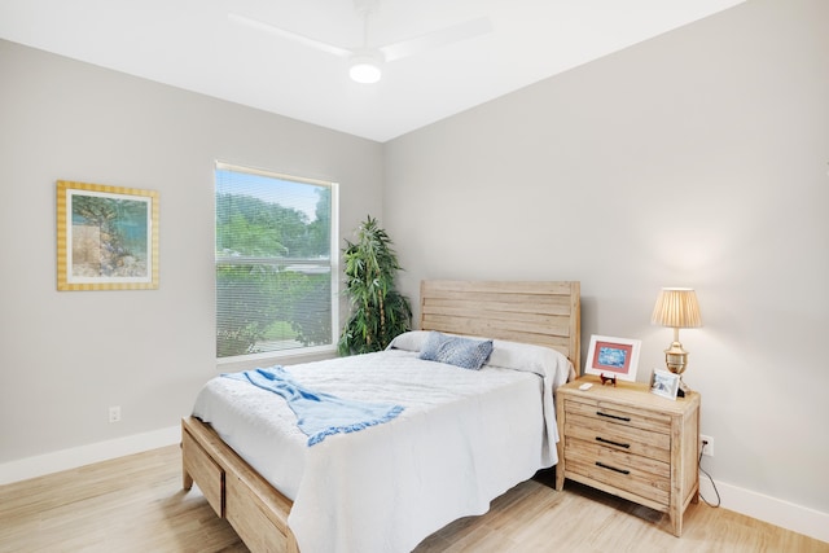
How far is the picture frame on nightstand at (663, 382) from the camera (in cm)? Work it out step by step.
Endpoints: (651, 381), (679, 387)
Actual span: about 16.4 cm
Apparent span = sqrt((679 - 651)^2 + (387 - 381)^2) = 29 px
Focal length: about 430 px
Distance from the camera = focal length * actual span / apparent span = 430 * 16.4 / 29 = 243.2 cm
